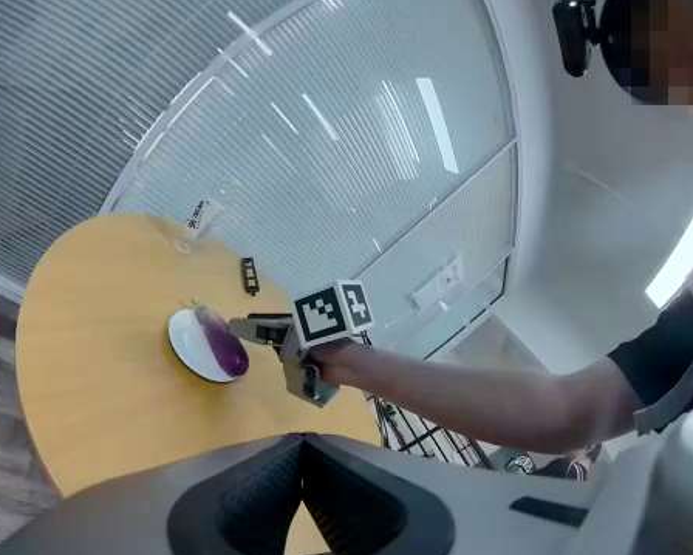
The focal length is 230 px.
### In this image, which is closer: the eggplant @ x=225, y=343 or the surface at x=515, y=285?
The nearer to the camera, of the eggplant @ x=225, y=343 and the surface at x=515, y=285, is the eggplant @ x=225, y=343.

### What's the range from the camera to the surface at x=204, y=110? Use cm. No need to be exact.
The z-distance from the camera to the surface at x=204, y=110 is 58 centimeters.

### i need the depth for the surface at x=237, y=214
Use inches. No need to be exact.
The surface at x=237, y=214 has a depth from the camera of 32 inches.

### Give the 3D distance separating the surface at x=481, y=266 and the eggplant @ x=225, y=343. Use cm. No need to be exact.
The real-world distance between the surface at x=481, y=266 and the eggplant @ x=225, y=343 is approximately 213 centimeters.

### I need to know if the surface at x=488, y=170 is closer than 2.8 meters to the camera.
yes

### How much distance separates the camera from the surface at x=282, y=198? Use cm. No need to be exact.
Relative to the camera, the surface at x=282, y=198 sits at a depth of 88 centimeters.

